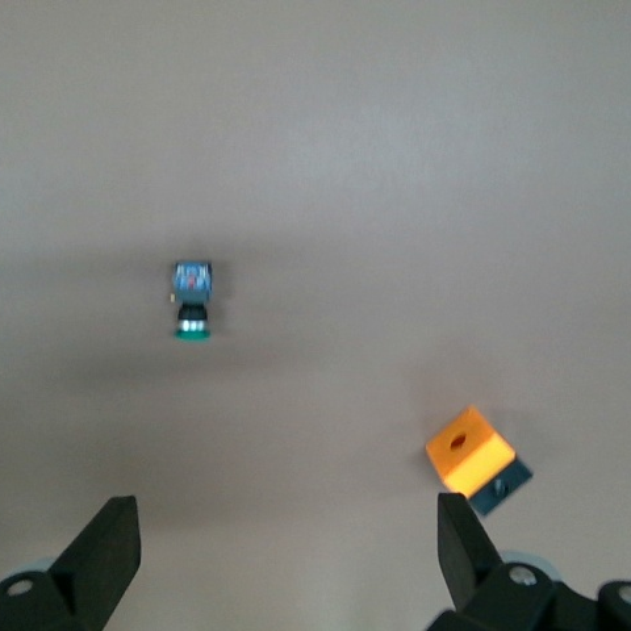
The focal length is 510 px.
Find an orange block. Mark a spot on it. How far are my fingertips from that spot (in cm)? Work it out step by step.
Where the fingertips would meet: at (289, 502), depth ≈ 16.4 cm
Orange block: at (467, 452), depth ≈ 51.7 cm
Ahead = object depth − fingertip depth = 51.7 − 16.4 = 35.3 cm
Right of the fingertips ≈ 15.8 cm
Down from the fingertips ≈ 7.8 cm
Total distance = √(ahead² + right² + down²) = √(35.3² + 15.8² + 7.8²) = 39.5 cm
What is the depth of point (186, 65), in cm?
47.8
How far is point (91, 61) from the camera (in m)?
0.474
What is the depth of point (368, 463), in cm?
58.4
